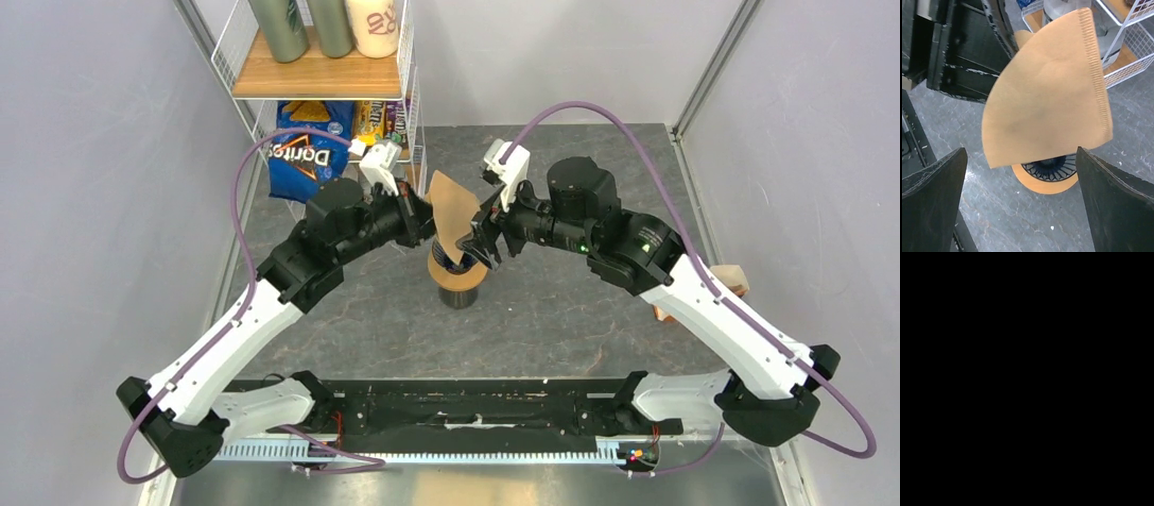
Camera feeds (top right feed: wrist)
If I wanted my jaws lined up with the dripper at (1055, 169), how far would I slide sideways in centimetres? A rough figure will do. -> right by 5 cm
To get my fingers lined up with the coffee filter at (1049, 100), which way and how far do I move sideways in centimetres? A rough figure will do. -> right by 2 cm
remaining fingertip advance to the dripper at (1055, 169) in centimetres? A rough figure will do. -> about 8 cm
